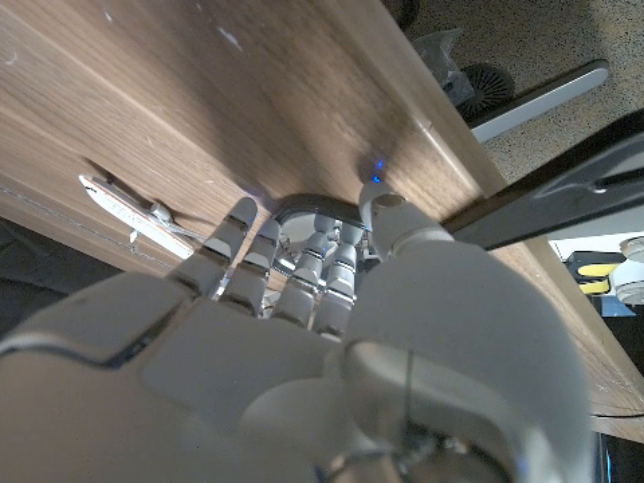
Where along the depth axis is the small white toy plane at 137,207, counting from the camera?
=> 24.7 centimeters
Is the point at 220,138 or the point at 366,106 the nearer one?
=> the point at 366,106
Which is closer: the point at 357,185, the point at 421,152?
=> the point at 421,152
